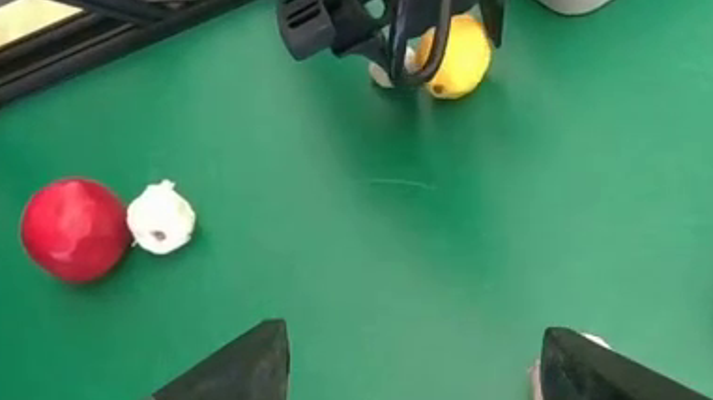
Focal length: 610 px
L/R offset from the gripper to the lemon at pixel x=459, y=77 = Right by 2.2 in.
the garlic bulb at pixel x=160, y=210 distance (gripper tips) = 12.9 in.
the lemon at pixel x=459, y=77 approach depth from the jaw tips = 13.0 in.
axial distance tip to the red fruit at pixel x=75, y=238 = 10.6 in.
Hand cam up/down from the tool axis for the lemon at pixel x=459, y=77 = Up.
